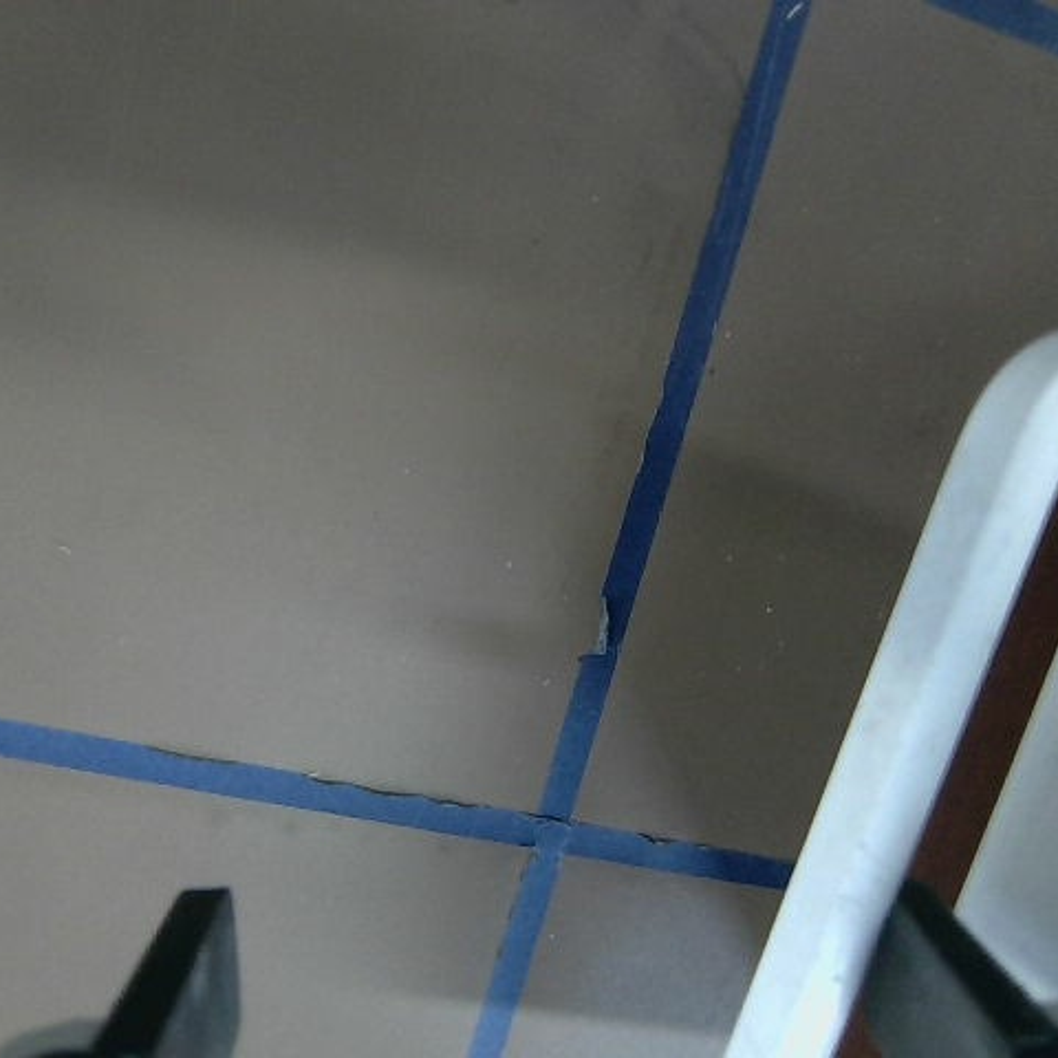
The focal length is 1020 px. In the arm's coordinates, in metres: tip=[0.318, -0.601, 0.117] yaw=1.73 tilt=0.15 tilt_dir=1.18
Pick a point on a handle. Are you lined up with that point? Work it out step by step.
Handle: at (944, 662)
Where the gripper would land: (451, 671)
Error right in the picture ≈ 0.054 m
Error up in the picture ≈ 0.042 m
Picture right, in the arm's axes = (cos(yaw), sin(yaw)) = (cos(1.73), sin(1.73)) = (-0.159, 0.987)
Picture up, in the arm's axes = (-sin(yaw), cos(yaw)) = (-0.987, -0.159)
Move = error right * picture right + error up * picture up = 0.054 * (-0.159, 0.987) + 0.042 * (-0.987, -0.159) = (-0.050, 0.047) m
Target = tip + move = (0.318, -0.601) + (-0.050, 0.047) = (0.268, -0.554) m
Distance to move = sqrt((-0.050)^2 + 0.047^2) = 0.069 m
Lined up (within 0.02 m)? 0.069 >= 0.02, so no
